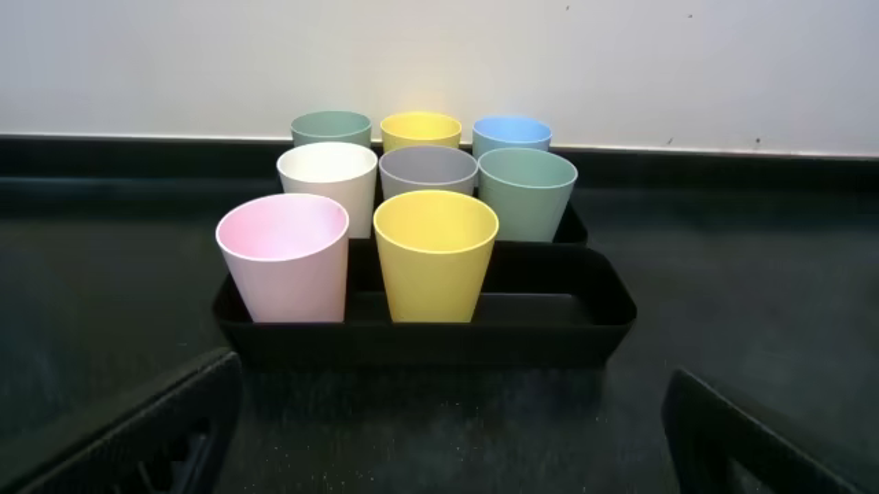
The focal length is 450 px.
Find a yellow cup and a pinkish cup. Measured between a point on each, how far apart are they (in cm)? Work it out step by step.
Yellow cup: pixel (434, 224), depth ~ 30.5 cm
Pinkish cup: pixel (282, 233), depth ~ 29.8 cm
Difference in the image plane ~ 10.2 cm
Depth difference = 30.5 - 29.8 = 0.7 cm
Straight-line distance = sqrt(difference in the image plane**2 + depth difference**2) = sqrt(10.2**2 + 0.7**2) = 10.2 cm
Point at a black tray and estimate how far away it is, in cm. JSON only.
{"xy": [569, 335], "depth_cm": 27.6}
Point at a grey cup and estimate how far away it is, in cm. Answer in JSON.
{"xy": [419, 166], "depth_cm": 38.2}
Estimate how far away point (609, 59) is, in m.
0.448
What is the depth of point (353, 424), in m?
0.253
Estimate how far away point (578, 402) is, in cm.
27.0
